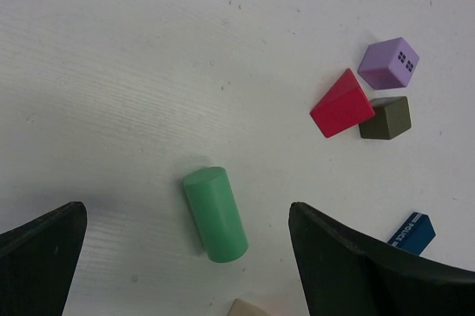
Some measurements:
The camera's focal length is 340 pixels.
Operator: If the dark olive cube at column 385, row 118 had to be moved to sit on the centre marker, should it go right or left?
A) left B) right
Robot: A) left
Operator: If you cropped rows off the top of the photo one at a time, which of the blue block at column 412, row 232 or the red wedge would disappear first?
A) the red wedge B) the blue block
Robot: A) the red wedge
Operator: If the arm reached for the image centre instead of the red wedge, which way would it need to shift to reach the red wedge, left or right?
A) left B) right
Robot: B) right
